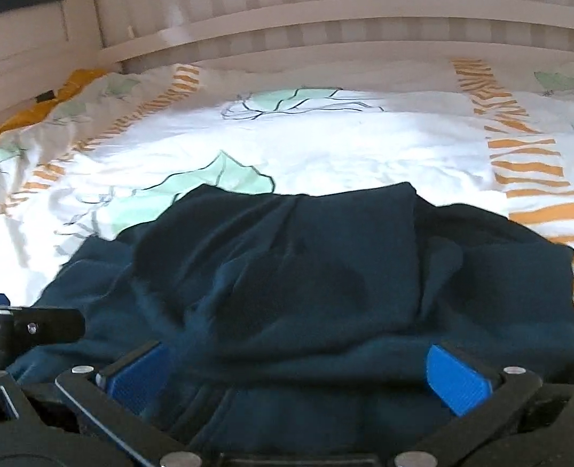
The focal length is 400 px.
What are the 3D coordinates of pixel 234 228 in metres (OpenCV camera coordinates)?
(-0.043, -0.004, 0.325)

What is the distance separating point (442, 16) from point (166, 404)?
1120mm

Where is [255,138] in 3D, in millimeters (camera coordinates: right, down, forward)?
(-50, -149, 613)

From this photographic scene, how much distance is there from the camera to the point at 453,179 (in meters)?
0.42

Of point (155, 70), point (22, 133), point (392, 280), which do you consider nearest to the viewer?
point (392, 280)

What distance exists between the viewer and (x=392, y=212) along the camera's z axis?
0.29 metres

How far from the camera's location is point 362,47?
1.04m

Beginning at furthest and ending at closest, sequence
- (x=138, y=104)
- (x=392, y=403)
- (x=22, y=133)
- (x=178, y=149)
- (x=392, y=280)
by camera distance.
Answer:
1. (x=138, y=104)
2. (x=22, y=133)
3. (x=178, y=149)
4. (x=392, y=280)
5. (x=392, y=403)

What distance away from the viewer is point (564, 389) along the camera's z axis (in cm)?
7.0

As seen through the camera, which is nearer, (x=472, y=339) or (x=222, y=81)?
(x=472, y=339)

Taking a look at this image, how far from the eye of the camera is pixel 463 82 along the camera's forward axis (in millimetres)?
788

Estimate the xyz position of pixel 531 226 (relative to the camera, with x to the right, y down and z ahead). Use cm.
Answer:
(22.1, -0.9, 31.2)

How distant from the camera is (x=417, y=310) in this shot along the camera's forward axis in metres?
0.22

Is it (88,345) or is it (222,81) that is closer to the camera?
(88,345)

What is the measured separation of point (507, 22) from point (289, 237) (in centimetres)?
103.7

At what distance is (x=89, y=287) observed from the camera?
0.30 m

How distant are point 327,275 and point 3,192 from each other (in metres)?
0.75

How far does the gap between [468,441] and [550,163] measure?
47.1 centimetres

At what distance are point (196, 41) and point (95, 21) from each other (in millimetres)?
482

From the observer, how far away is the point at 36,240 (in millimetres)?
446

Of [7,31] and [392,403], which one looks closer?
[392,403]

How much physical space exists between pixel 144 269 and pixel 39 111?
106.6cm

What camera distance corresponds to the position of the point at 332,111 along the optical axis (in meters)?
0.66
